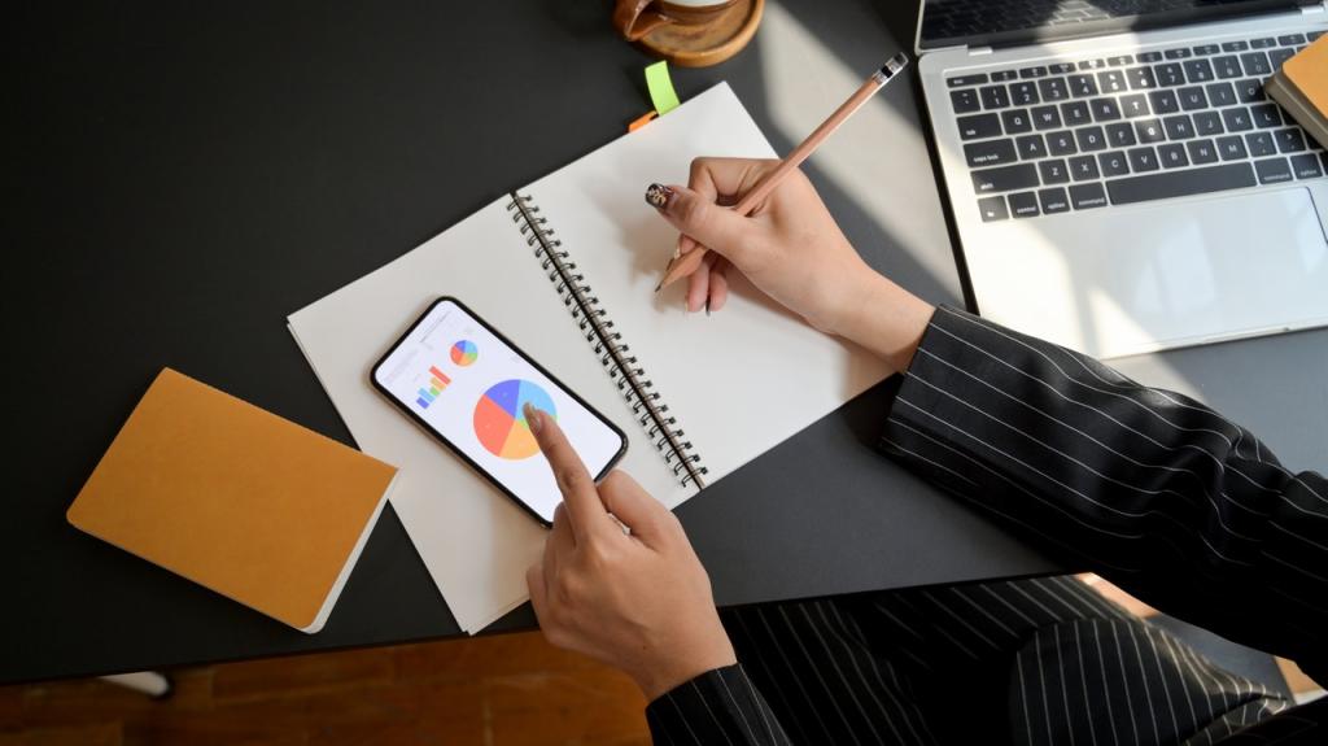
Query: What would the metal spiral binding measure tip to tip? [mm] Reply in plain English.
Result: Maybe 209 mm.
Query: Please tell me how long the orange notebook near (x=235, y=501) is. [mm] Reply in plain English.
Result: It's about 157 mm long.
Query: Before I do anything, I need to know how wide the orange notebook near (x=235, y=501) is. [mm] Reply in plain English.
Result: 105 mm, roughly.
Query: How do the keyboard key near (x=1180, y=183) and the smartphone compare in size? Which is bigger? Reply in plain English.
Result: Looks like the smartphone.
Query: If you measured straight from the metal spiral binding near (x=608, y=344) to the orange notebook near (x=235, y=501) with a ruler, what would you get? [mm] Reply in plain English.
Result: That's roughly 235 mm.
